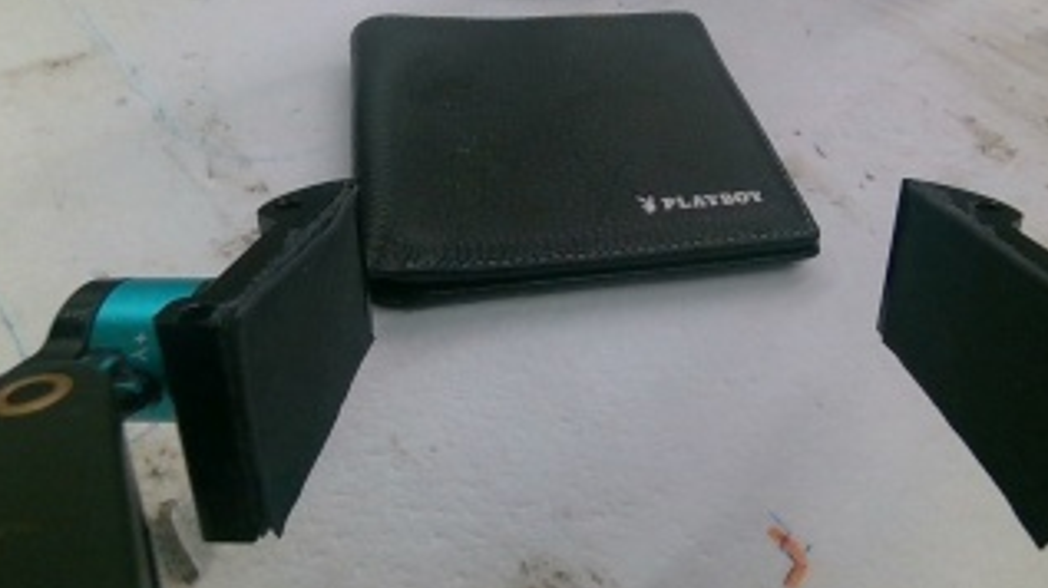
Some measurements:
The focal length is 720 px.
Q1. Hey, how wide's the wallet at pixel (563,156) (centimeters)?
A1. 11 centimeters

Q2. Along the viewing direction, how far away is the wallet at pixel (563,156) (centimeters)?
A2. 19 centimeters

